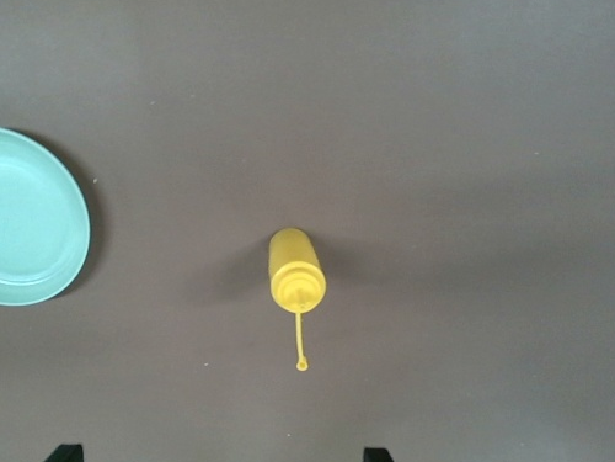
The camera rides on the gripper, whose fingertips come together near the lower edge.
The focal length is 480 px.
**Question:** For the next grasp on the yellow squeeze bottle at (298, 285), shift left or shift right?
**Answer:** right

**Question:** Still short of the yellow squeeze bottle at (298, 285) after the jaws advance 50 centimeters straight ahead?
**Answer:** no

